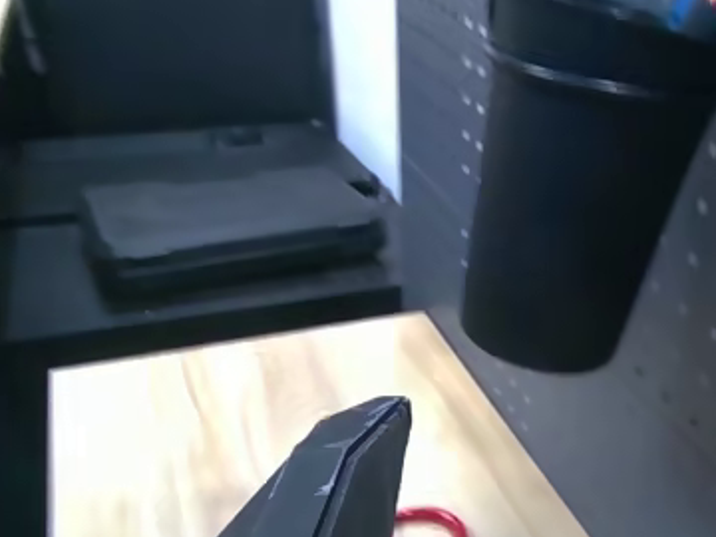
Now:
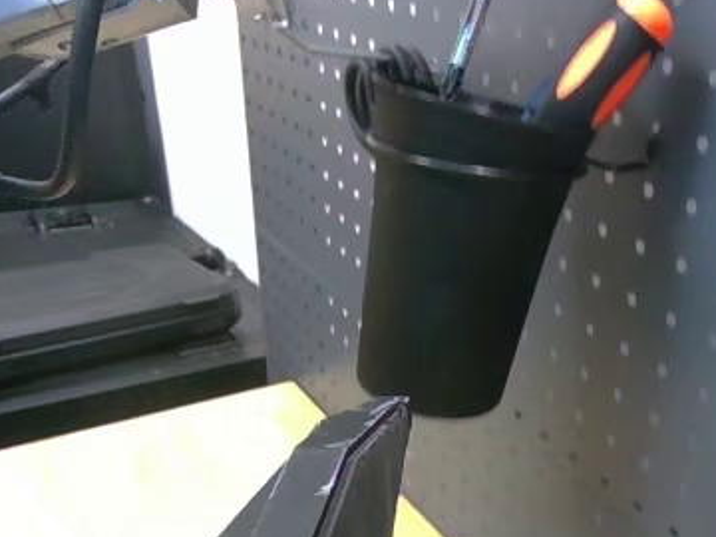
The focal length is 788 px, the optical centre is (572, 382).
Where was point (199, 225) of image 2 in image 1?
[360, 151]
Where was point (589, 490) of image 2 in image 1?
[709, 463]
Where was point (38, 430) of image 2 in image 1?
[196, 338]
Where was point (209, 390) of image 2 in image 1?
[352, 313]
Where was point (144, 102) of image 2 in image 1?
[318, 25]
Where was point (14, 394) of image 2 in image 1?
[177, 302]
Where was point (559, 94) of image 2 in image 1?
out of view
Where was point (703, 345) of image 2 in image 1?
out of view
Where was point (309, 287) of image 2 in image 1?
[444, 216]
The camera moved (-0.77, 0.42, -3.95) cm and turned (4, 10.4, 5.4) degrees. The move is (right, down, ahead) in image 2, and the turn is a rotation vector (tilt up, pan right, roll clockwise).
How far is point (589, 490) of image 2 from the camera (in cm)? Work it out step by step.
In image 1: (709, 463)
Lens distortion: small
With the camera's turn undone = (709, 463) rotated by (-4, -10.4, -5.4) degrees = (575, 511)
Shift in y = 511 - 490 = 21 px
Pixels from centre = 511 - 382 = 129 px
Depth = (focal length × move down - pixels from centre × move ahead) / shift = (788 × 0.42 - 129 × (-3.95)) / 21 = (330.96 - (-509.55)) / 21 = 840.51 / 21 = 40.0 cm
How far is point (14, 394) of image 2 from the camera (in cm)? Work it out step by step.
In image 1: (177, 302)
Lens distortion: too large to triangulate
Depth by eye ≈ 82.5 cm
